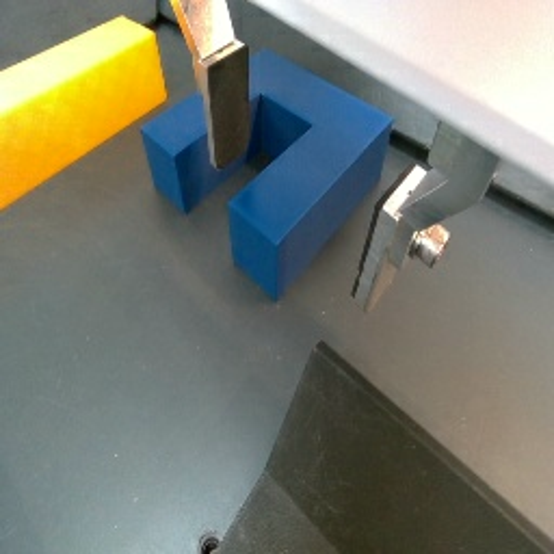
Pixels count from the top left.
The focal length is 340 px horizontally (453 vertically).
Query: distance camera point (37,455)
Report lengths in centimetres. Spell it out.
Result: thirteen centimetres
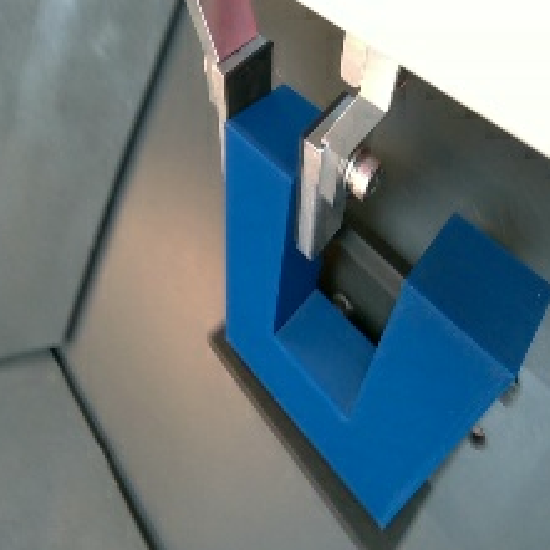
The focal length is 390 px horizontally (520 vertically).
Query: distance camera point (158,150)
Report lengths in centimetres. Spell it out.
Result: twenty-nine centimetres
